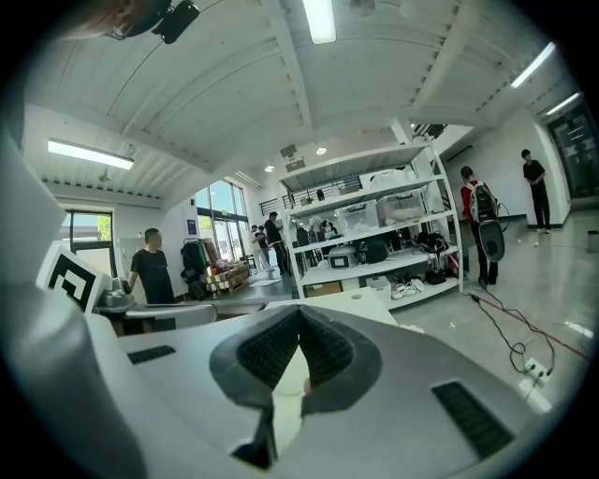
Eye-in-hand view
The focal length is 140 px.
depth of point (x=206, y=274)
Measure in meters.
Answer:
3.162 meters.
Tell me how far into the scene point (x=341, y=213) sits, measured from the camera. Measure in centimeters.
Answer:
137.6 centimeters.
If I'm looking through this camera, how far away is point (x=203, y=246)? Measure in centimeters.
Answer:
331.7 centimeters.
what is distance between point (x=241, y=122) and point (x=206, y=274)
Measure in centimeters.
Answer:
339.6 centimeters.
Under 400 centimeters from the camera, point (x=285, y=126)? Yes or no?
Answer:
Yes.
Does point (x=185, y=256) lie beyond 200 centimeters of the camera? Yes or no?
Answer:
Yes.
